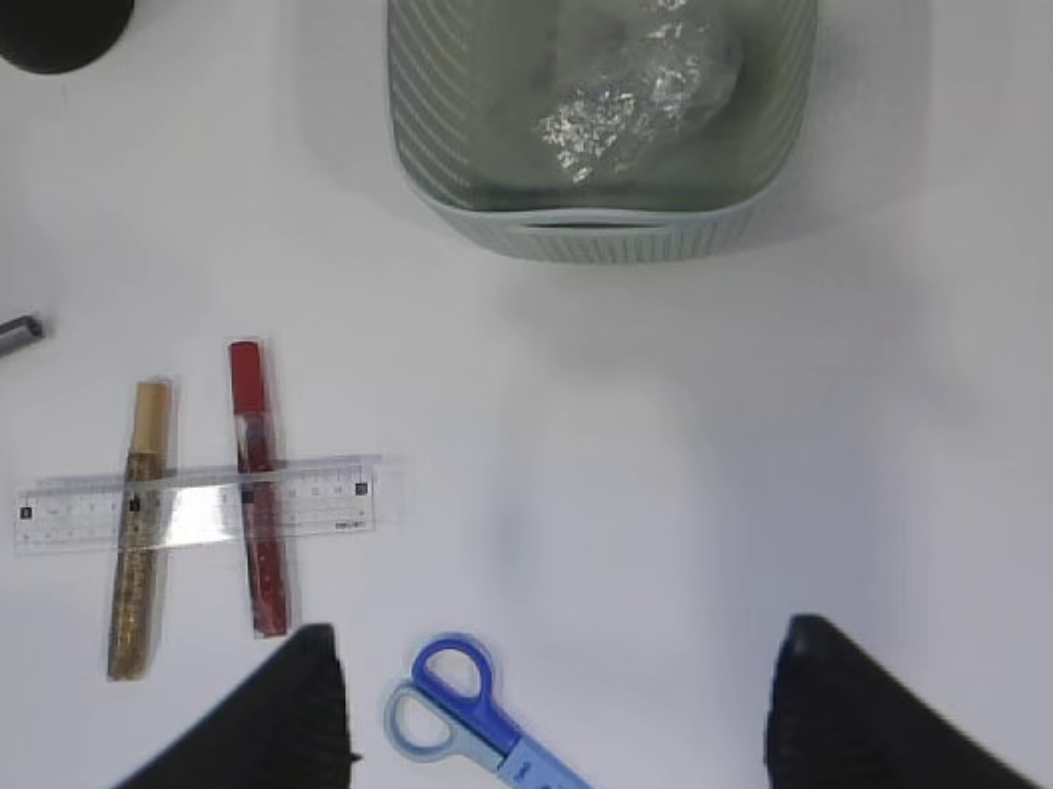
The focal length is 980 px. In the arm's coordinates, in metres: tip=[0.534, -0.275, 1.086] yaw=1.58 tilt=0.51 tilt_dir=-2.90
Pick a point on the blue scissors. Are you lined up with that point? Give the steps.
Blue scissors: at (488, 738)
Where the gripper would land: (628, 551)
Offset right in the picture ≈ -0.058 m
Offset up in the picture ≈ -0.076 m
Picture right, in the arm's axes = (cos(yaw), sin(yaw)) = (cos(1.58), sin(1.58)) = (-0.009, 1.000)
Picture up, in the arm's axes = (-sin(yaw), cos(yaw)) = (-1.000, -0.009)
Move = offset right × picture right + offset up × picture up = -0.058 × (-0.009, 1.000) + (-0.076) × (-1.000, -0.009) = (0.077, -0.057) m
New position = tip + move = (0.534, -0.275) + (0.077, -0.057) = (0.611, -0.332) m
Length of the move = √(0.077² + (-0.057)²) = 0.096 m
Lined up (within 0.02 m)? 0.096 ≥ 0.02, so no
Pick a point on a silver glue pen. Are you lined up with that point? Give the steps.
Silver glue pen: at (0, 340)
Where the gripper would land: (628, 551)
Offset right in the picture ≈ -0.287 m
Offset up in the picture ≈ 0.096 m
Picture right, in the arm's axes = (cos(yaw), sin(yaw)) = (cos(1.58), sin(1.58)) = (-0.009, 1.000)
Picture up, in the arm's axes = (-sin(yaw), cos(yaw)) = (-1.000, -0.009)
Move = offset right × picture right + offset up × picture up = -0.287 × (-0.009, 1.000) + 0.096 × (-1.000, -0.009) = (-0.093, -0.288) m
New position = tip + move = (0.534, -0.275) + (-0.093, -0.288) = (0.441, -0.563) m
Length of the move = √((-0.093)² + (-0.288)²) = 0.303 m
Lined up (within 0.02 m)? 0.303 ≥ 0.02, so no
